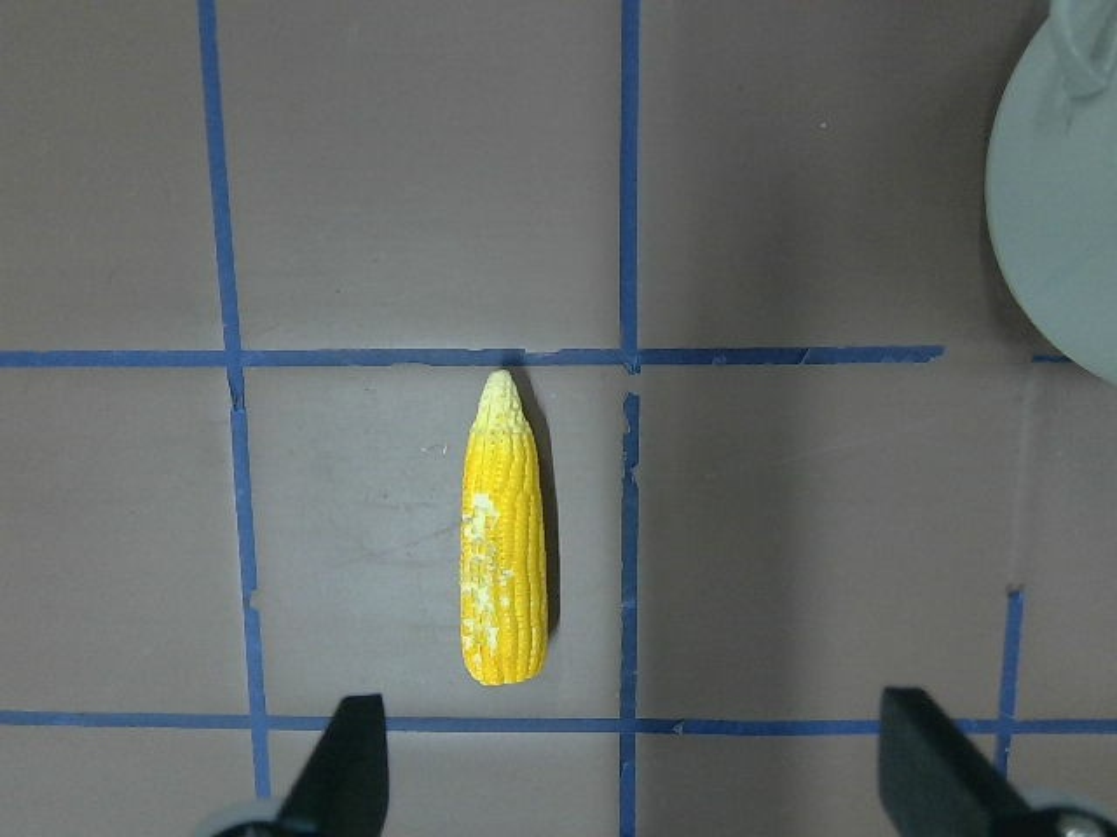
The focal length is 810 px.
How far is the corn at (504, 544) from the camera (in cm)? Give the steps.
True size ≈ 18.2 cm
Edges: (504, 370), (504, 684)
Size in the image = 684 - 370 = 314 px
Depth = focal length * true size / size in the image = 810 * 18.2 / 314 = 46.9 cm
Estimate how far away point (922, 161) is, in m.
0.456
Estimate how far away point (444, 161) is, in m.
0.463
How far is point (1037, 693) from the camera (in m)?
0.509
